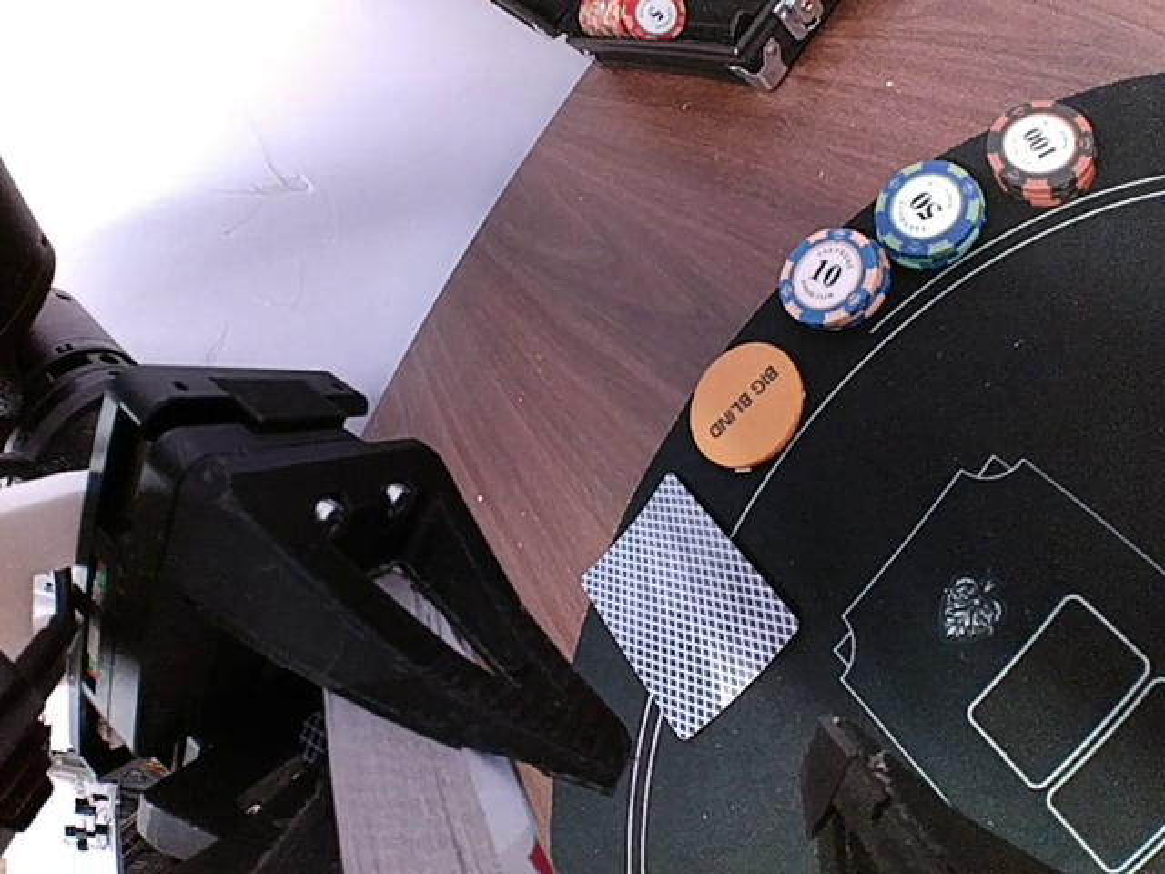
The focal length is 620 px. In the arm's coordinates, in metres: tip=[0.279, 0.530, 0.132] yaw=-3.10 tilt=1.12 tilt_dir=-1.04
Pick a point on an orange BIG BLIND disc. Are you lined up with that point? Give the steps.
Orange BIG BLIND disc: pixel (750, 396)
Going straight down, the gripper lands at: (601, 763)
Offset right in the image: about -0.016 m (measured parallel to the ground, though from here the point appears right of the landing spot)
Offset up in the image: about 0.123 m
Image right, in the arm's axes = (cos(yaw), sin(yaw)) = (cos(-3.10), sin(-3.10)) = (-0.999, -0.042)
Image up, in the arm's axes = (-sin(yaw), cos(yaw)) = (0.042, -0.999)
Move = offset right * image right + offset up * image up = -0.016 * (-0.999, -0.042) + 0.123 * (0.042, -0.999) = (0.021, -0.122) m
New position = tip + move = (0.279, 0.530) + (0.021, -0.122) = (0.300, 0.408) m
Distance to move = sqrt(0.021^2 + (-0.122)^2) = 0.124 m
Lined up (within 0.02 m)? 0.124 >= 0.02, so no
